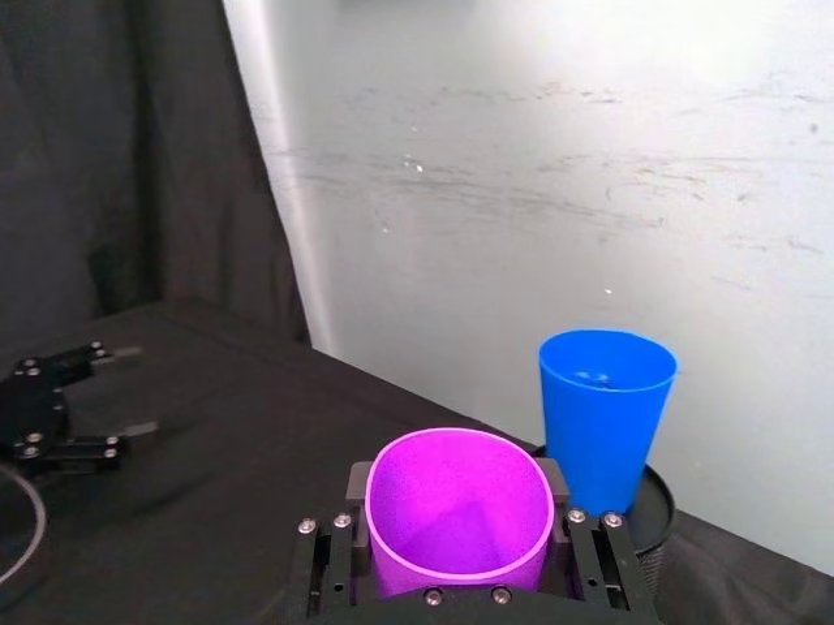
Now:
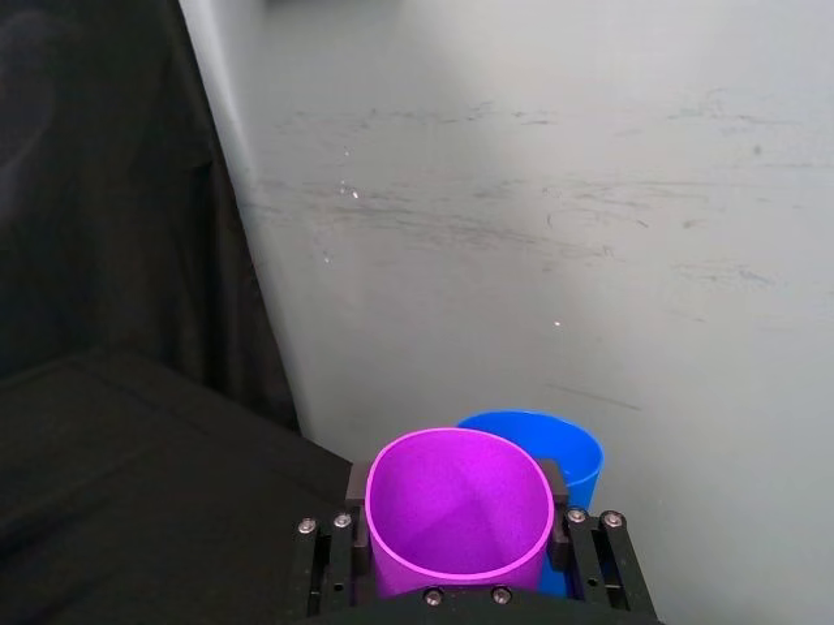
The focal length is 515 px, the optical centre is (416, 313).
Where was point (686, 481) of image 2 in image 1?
[723, 442]
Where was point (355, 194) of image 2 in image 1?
[419, 167]
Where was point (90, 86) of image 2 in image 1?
[182, 58]
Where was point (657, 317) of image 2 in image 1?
[706, 284]
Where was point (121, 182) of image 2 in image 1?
[203, 149]
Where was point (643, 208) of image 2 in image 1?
[699, 183]
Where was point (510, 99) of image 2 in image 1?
[578, 79]
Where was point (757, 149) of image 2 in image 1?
[814, 127]
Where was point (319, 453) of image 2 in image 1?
[396, 389]
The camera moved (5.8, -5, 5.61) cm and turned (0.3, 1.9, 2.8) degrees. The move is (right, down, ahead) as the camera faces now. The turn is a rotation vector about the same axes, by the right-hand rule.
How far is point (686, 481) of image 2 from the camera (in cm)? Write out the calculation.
In image 1: (723, 442)
Lens distortion: small
Without the rotation = (723, 442) rotated by (-0.3, -1.9, -2.8) degrees = (706, 428)
Parallax in y = 428 - 481 = -53 px
Pixels from centre = 428 - 313 = 115 px
Depth = (focal length × move down - pixels from centre × move ahead) / parallax = (515 × (-5) - 115 × 5.61) / (-53) = (-2575 - 645.15) / (-53) = -3220.15 / (-53) = 60.8 cm
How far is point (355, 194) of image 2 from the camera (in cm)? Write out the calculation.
In image 1: (419, 167)
Lens distortion: small
Without the rotation = (419, 167) rotated by (-0.3, -1.9, -2.8) degrees = (395, 170)
Parallax in x = 395 - 355 = 40 px
Pixels from centre = 395 - 416 = -21 px
Depth = (focal length × move right - pixels from centre × move ahead) / parallax = (515 × 5.8 - (-21) × 5.61) / 40 = (2987 - (-117.81)) / 40 = 3104.81 / 40 = 77.6 cm
